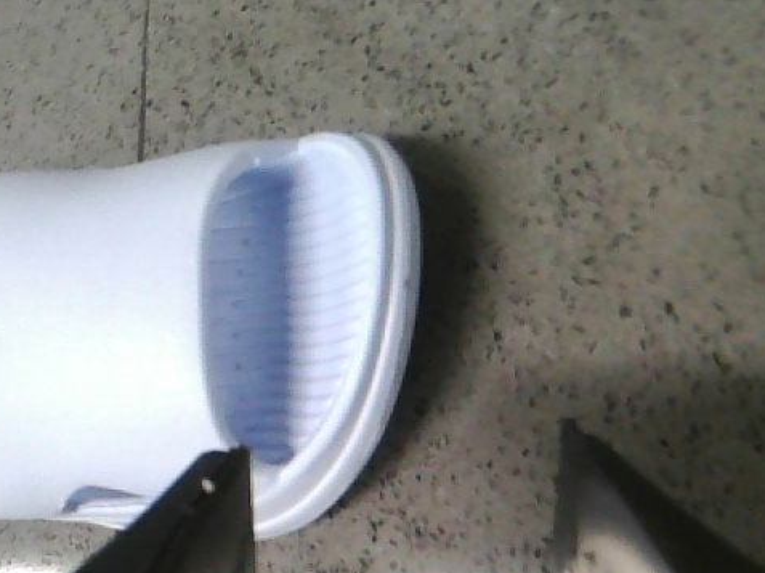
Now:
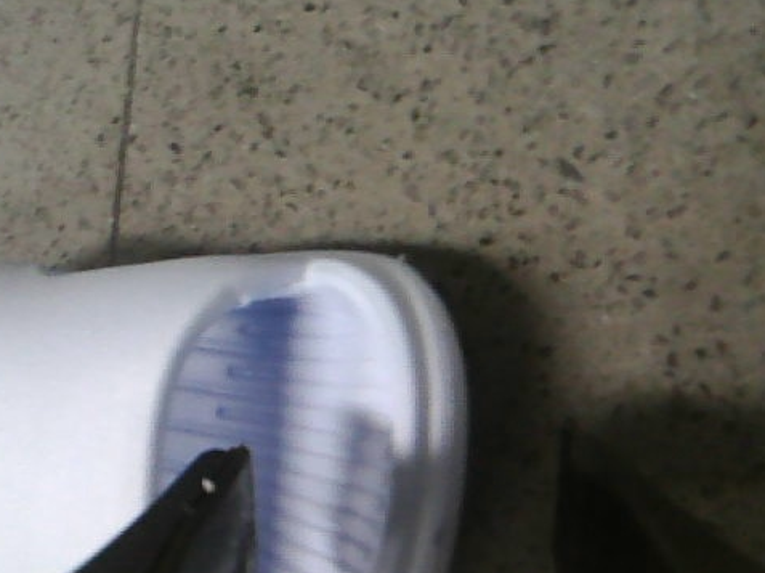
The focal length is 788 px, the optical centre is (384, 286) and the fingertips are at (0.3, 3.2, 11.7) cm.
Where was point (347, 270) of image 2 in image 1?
[329, 135]
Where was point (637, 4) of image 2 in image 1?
out of view
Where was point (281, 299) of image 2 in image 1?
[282, 165]
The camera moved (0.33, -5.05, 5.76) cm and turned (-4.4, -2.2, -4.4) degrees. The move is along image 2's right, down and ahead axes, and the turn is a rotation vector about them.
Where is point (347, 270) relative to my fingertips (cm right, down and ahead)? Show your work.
Match in image 1: (329, 135)
Lens distortion: small
Corrected for the turn = (329, 135) rotated by (4.4, 2.2, 4.4) degrees = (373, 69)
Parallax in y = 69 − 270 = -201 px
Pixels from centre = 69 − 286 = -217 px
Depth = (focal length × move down − pixels from centre × move ahead) / parallax = (788 × (-5.05) − (-217) × 5.76) / (-201) = (-3979.4 − (-1249.92)) / (-201) = -2729.48 / (-201) = 13.6 cm
Right of the camera = (x − centre x) × depth / focal length = (347 − 384) × 13.6 / 788 = -0.6 cm
Down from the camera = (y − centre y) × depth / focal length = (270 − 286) × 13.6 / 788 = -0.3 cm
From the fingertips = (right, down, depth) − fingertips = (-0.6, -0.3, 13.6) − (0.3, 3.2, 11.7) = (-0.9, -3.5, 1.9) cm
Would the fingertips close on that exact spot? no
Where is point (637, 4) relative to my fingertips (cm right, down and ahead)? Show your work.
Match in image 1: out of view, so can't triangulate
Depth ≈ 14.9 cm
Right of the camera = (x − centre x) × depth / focal length = (637 − 384) × 14.9 / 788 = 4.8 cm
Down from the camera = (y − centre y) × depth / focal length = (4 − 286) × 14.9 / 788 = -5.3 cm
From the fingertips = (right, down, depth) − fingertips = (4.8, -5.3, 14.9) − (0.3, 3.2, 11.7) = (4.5, -8.5, 3.2) cm
Would the fingertips close on that exact spot? no
